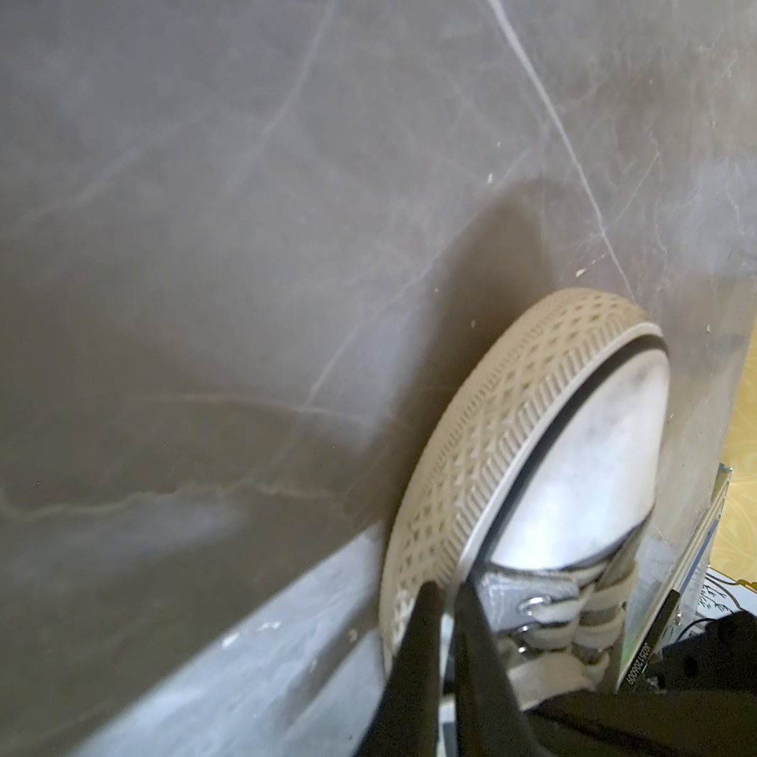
If you want to line up with the shoe, is it a left or a right move? Right
The shoe is how far from the camera? A rough figure will do. 9 centimeters
